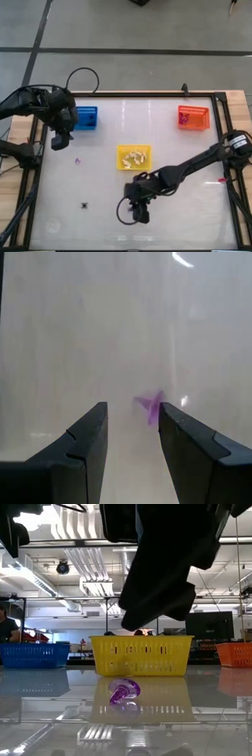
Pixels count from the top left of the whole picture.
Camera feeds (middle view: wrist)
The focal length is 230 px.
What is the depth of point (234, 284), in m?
0.15
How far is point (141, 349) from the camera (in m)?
0.17
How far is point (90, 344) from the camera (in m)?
0.19
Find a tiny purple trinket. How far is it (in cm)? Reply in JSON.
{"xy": [151, 406], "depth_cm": 16.2}
